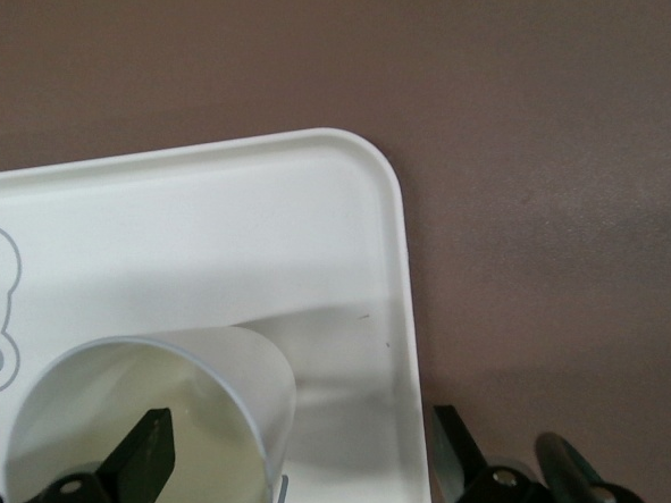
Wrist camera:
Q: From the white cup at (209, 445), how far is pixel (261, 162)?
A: 0.126 meters
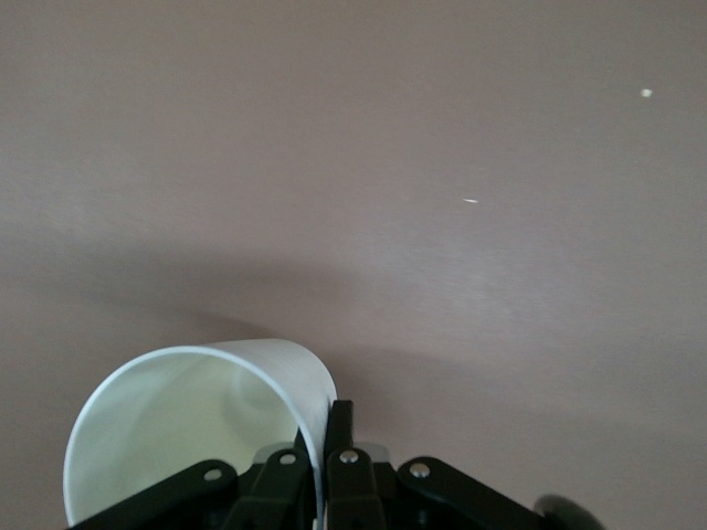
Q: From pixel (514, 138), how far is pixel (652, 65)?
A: 0.097 meters
